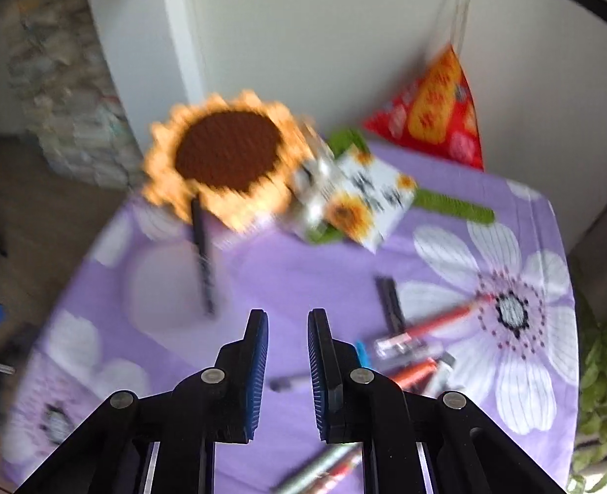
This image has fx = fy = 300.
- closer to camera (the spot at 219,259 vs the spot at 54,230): spot at 219,259
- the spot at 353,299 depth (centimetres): 27.8
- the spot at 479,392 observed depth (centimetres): 21.9
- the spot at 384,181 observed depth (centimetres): 32.4
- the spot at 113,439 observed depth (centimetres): 4.9
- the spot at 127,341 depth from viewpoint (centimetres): 24.8
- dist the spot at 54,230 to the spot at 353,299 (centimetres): 133.5
